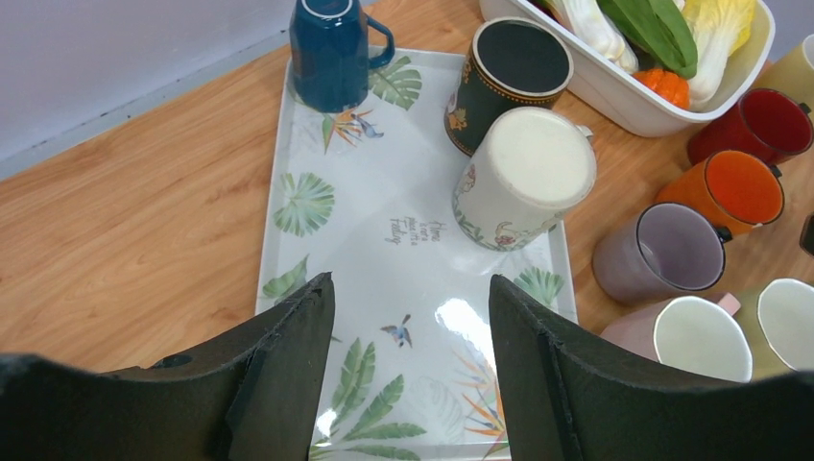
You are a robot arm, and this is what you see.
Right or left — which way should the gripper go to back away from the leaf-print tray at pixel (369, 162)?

right

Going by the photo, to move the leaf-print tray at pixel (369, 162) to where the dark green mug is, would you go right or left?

right

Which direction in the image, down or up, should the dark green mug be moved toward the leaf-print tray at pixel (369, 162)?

down

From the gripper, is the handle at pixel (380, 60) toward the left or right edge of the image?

left

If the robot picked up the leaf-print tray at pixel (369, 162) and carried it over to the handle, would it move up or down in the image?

up

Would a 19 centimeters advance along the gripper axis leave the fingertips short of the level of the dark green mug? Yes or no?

yes

